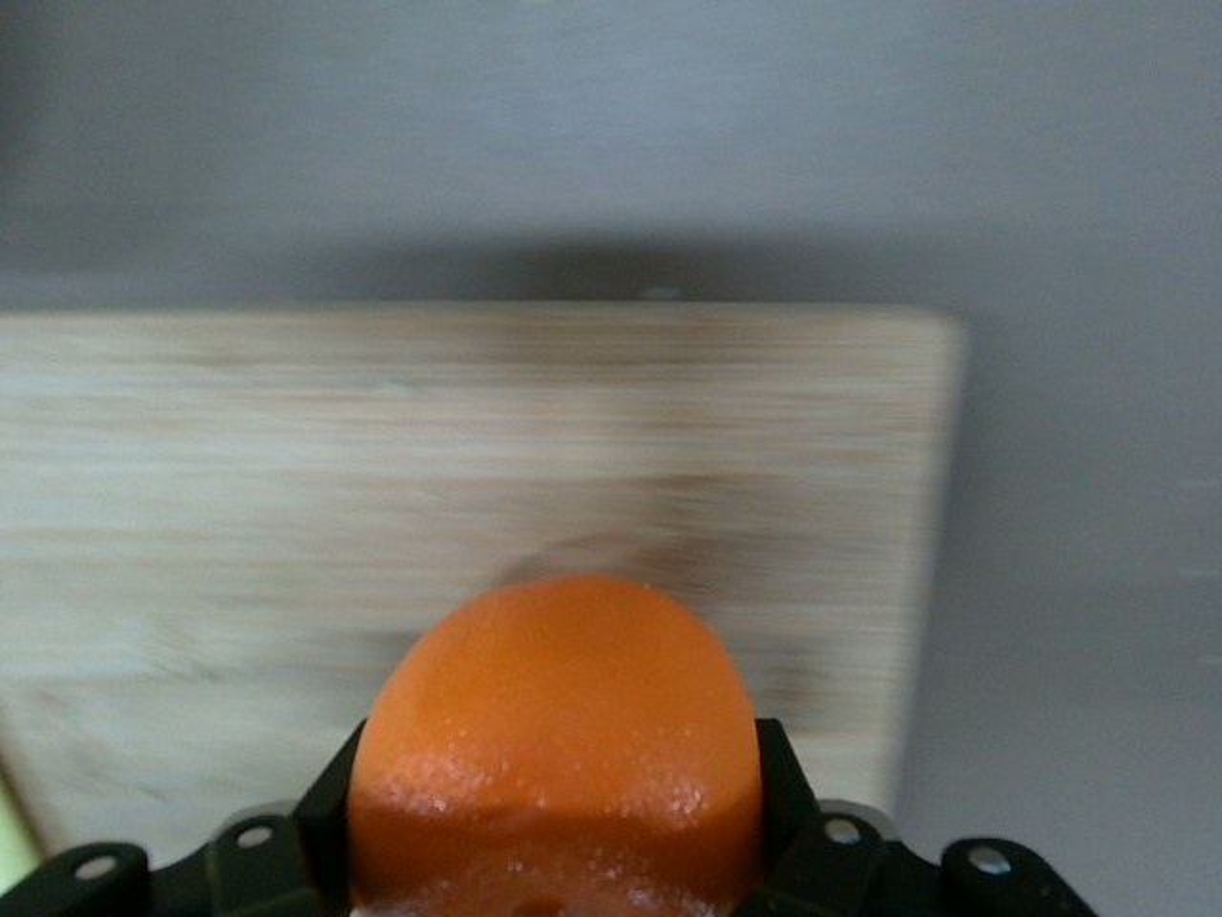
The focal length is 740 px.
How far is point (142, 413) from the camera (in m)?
0.159
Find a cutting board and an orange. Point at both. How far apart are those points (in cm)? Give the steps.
Cutting board: pixel (252, 495), depth ≈ 16.6 cm
Orange: pixel (558, 763), depth ≈ 11.1 cm
Gap in the image plane ≈ 8.2 cm
Depth gap = 16.6 - 11.1 = 5.5 cm
Total distance = √(gap in the image plane² + depth gap²) = √(8.2² + 5.5²) = 9.9 cm
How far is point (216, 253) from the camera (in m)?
0.159
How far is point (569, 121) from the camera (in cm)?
14.9
